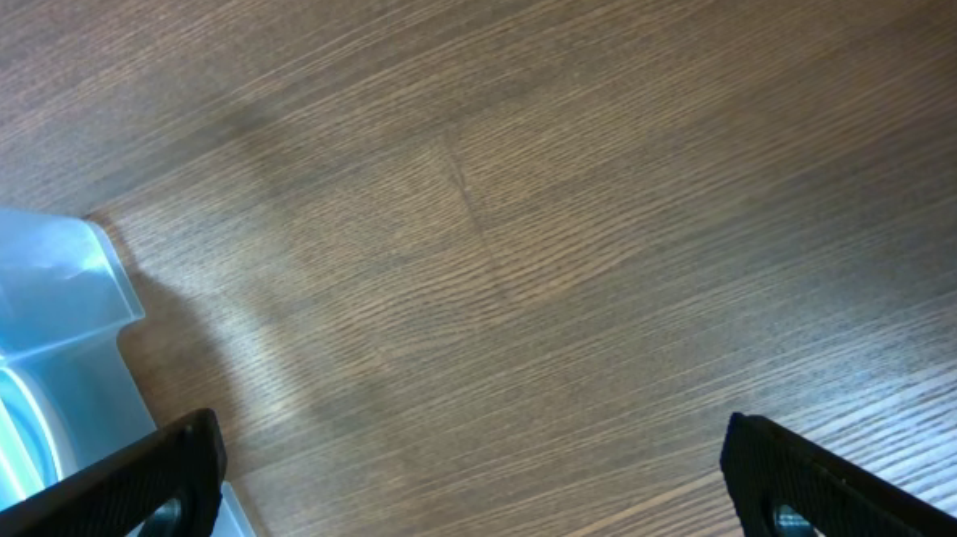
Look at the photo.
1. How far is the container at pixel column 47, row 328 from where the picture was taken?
Close to 245mm.
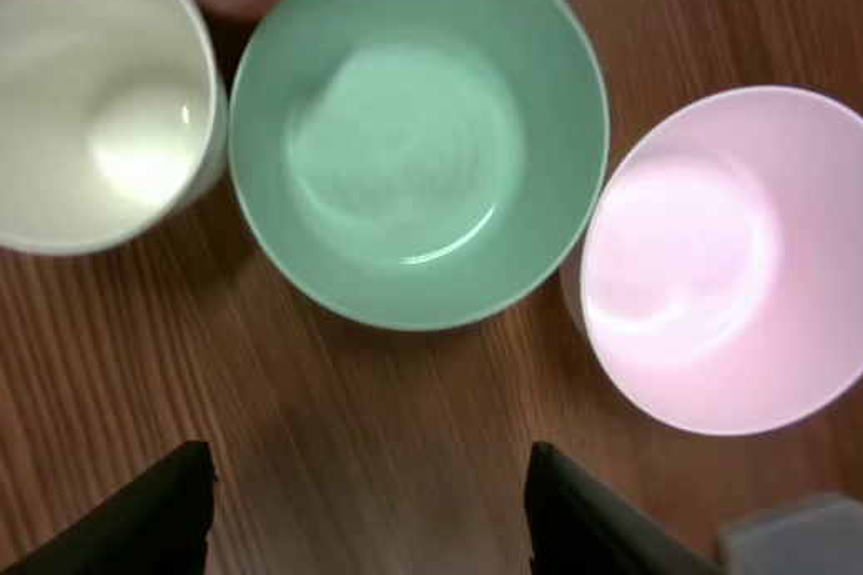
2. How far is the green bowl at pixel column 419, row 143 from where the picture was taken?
Close to 213mm.
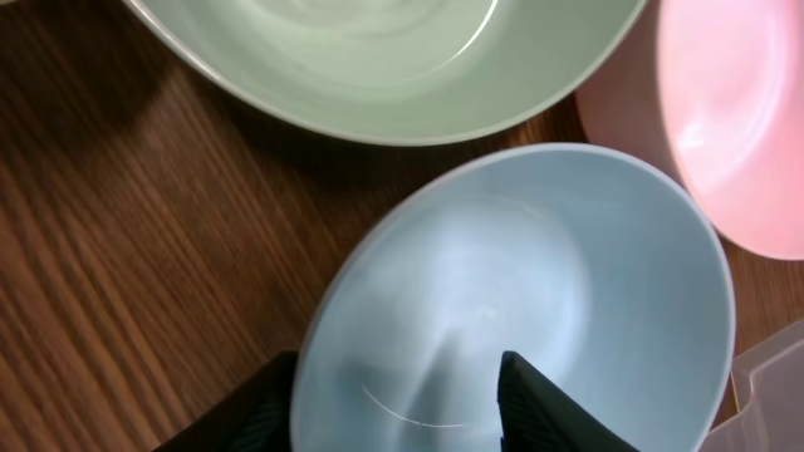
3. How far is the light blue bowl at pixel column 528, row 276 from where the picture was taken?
Close to 133mm.
